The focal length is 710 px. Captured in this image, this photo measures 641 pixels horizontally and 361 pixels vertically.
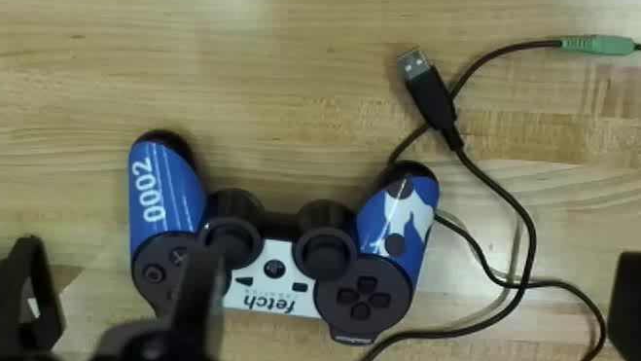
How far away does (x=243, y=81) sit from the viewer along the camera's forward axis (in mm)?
358

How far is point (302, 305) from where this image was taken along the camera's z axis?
35.2 cm

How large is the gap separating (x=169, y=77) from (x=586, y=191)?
225 mm

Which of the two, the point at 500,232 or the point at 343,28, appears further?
the point at 500,232

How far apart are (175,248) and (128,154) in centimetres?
6.5

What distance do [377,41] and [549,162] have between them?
111mm

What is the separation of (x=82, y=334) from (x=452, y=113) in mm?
237

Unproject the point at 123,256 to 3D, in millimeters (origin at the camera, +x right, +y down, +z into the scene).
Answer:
(-108, 42, 385)

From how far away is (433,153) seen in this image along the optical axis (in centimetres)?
37.3

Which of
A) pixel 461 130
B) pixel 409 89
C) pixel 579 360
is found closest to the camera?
pixel 409 89

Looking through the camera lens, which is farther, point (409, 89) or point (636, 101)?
point (636, 101)

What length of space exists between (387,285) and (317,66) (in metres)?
0.113

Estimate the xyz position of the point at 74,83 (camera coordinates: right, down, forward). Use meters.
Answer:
(-0.123, -0.049, 0.353)

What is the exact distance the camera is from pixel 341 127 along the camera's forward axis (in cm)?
36.7

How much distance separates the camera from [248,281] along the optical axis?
34.6 cm

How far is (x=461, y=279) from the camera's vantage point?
0.397 meters

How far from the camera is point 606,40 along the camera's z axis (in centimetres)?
35.4

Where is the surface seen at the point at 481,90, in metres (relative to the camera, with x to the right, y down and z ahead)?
(0.081, -0.045, 0.365)

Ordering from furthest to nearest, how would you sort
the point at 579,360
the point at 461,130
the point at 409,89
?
the point at 579,360 > the point at 461,130 > the point at 409,89

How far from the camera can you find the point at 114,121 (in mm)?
360

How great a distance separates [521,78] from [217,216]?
0.167 metres

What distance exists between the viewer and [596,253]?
0.396 metres
